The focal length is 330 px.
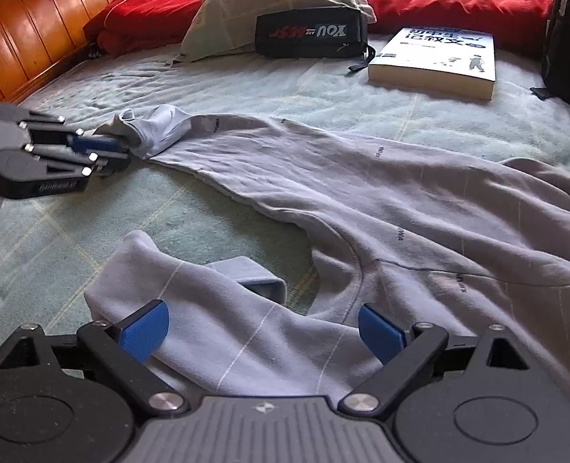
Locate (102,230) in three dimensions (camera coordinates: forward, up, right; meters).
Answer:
(0.295, 0.001, -0.181)

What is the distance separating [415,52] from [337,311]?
44.7 cm

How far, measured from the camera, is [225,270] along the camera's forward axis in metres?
0.208

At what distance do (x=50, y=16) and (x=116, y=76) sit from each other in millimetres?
727

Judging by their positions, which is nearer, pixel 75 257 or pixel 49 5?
pixel 75 257

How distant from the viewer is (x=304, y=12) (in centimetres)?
50.6

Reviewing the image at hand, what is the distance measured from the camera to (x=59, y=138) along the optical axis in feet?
0.824

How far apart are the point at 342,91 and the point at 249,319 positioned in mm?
355

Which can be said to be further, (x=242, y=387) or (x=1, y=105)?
(x=1, y=105)

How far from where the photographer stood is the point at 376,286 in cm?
19.4

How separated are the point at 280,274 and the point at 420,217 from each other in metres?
0.113

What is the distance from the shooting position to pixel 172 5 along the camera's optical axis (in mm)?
804

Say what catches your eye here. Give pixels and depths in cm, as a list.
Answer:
- pale green bedspread (231, 93): 47.4 cm
- thick book (436, 57): 41.5 cm
- black pouch (312, 33): 51.2 cm
- wooden headboard (23, 17): 77.2 cm

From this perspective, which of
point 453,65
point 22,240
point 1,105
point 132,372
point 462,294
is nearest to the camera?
point 132,372

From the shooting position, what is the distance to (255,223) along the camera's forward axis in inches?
10.52

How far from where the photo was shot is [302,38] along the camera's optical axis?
52.1cm

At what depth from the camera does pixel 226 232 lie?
267 mm

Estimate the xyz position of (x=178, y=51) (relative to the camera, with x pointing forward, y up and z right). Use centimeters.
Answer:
(73.9, 47.0, -27.2)
